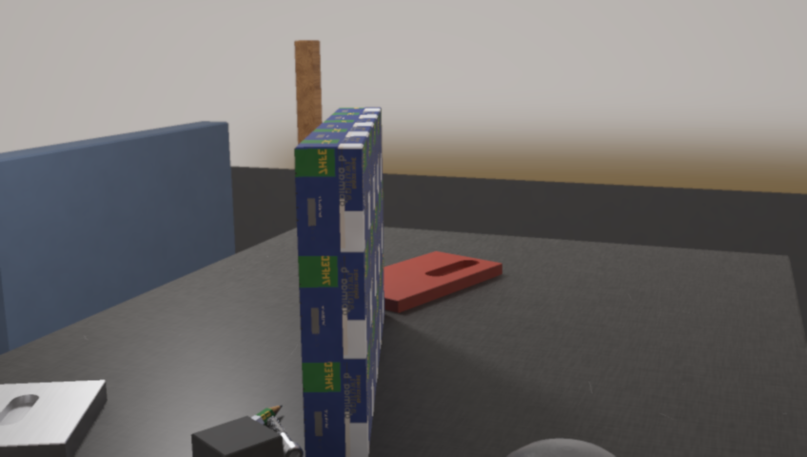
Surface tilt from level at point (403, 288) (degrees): 0
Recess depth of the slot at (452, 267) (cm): 0.6
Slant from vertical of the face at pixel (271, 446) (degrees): 1
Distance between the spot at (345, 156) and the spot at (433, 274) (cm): 36.5
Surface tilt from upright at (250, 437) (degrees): 90
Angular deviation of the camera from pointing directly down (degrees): 78
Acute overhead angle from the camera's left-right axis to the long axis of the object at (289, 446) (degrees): 67
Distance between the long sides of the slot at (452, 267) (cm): 1.9
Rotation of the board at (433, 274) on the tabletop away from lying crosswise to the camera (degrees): 50
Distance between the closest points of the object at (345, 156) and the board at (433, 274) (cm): 0.8
